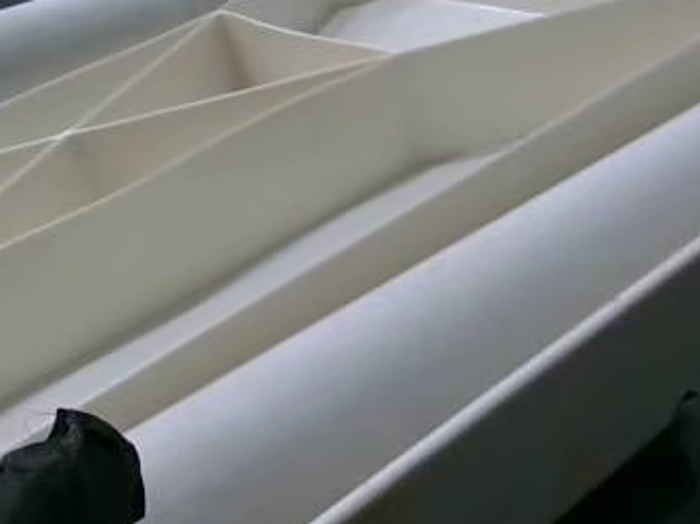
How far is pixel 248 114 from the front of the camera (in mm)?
239

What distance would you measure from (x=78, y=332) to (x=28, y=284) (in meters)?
0.02

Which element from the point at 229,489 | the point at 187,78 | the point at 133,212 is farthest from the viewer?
the point at 187,78

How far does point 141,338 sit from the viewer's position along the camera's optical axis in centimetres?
21.0

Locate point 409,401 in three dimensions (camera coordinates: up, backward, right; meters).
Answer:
(-0.020, -0.121, 0.008)

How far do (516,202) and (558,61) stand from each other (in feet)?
0.22

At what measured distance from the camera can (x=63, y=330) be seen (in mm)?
204

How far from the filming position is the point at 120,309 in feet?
0.69

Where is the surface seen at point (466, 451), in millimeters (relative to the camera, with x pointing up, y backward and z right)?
(-26, -116, 16)

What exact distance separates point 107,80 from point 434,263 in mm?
198

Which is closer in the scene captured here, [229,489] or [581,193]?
[229,489]

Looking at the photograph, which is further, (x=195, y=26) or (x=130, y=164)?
(x=195, y=26)

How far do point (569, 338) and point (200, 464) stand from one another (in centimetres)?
5.5

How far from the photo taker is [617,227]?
0.469ft

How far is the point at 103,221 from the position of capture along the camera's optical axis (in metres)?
0.21

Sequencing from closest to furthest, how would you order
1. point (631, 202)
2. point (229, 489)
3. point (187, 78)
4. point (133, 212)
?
point (229, 489) → point (631, 202) → point (133, 212) → point (187, 78)

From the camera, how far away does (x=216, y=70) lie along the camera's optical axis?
0.31m

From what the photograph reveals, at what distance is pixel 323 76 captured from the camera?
228mm

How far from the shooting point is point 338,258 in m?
0.16

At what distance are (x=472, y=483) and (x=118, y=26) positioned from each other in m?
0.25

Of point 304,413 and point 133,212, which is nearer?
point 304,413

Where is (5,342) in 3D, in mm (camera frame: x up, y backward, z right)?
(-19, -198, -79)

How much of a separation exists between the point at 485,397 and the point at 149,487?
47mm
